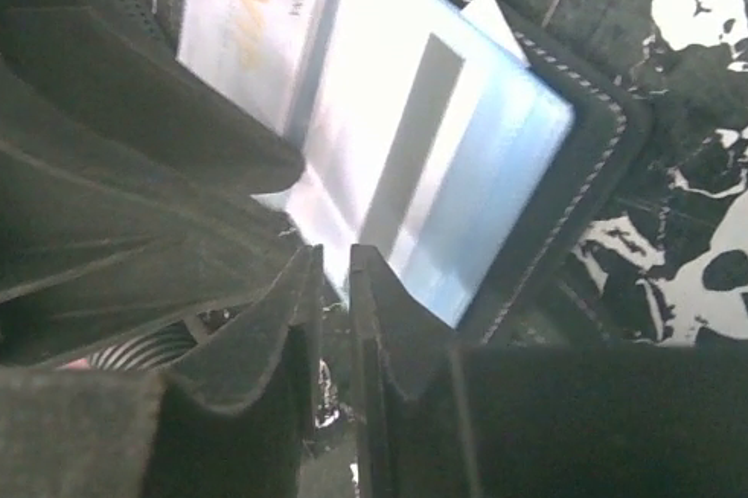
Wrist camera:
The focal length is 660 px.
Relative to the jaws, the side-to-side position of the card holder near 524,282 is 42 millimeters to the right.
